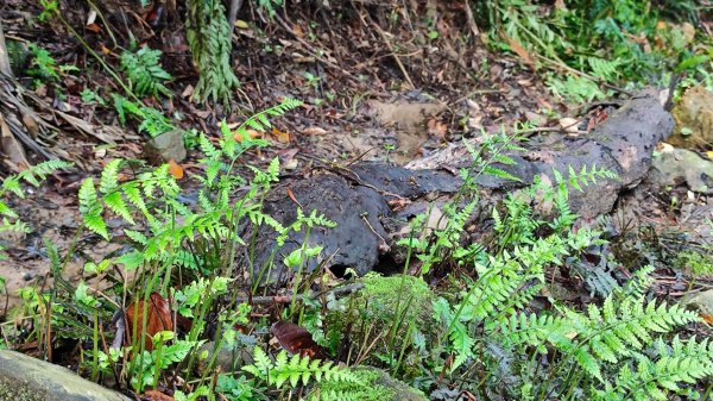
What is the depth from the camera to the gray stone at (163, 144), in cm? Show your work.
Edges: (145, 149), (186, 149)
Actual size across the view ≈ 32.0 cm
Apparent size = 186 − 145 = 41 px
Focal length ≈ 640 px
Distance = focal length × actual size ÷ apparent size = 640 × 32.0 ÷ 41 = 499.5 cm
